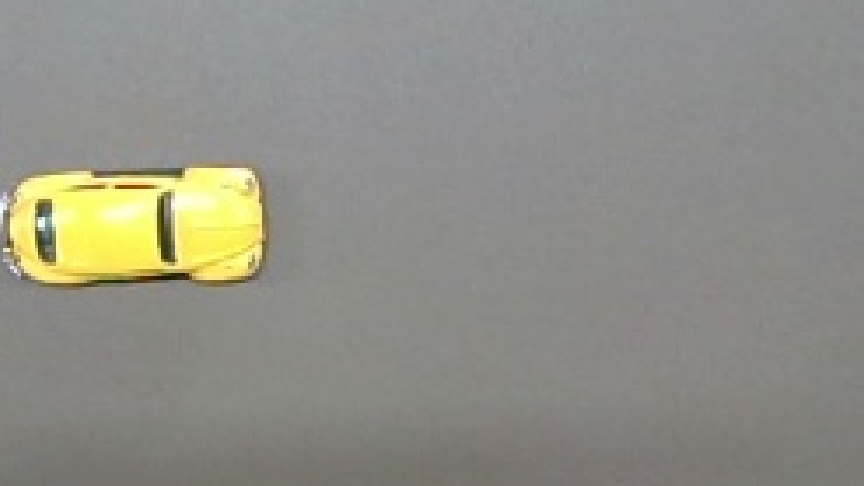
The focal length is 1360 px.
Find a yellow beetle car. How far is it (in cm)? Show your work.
Position in the image: (78, 225)
Edges: (1, 229), (264, 223)
Span in the image = √((264 - 1)² + (229 - 223)²) = 263 px
Physical span ≈ 10.8 cm
Distance = focal length × physical span / span in the image = 1360 × 10.8 / 263 = 55.8 cm
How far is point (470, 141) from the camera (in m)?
0.576
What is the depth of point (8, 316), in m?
0.591
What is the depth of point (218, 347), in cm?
59.3
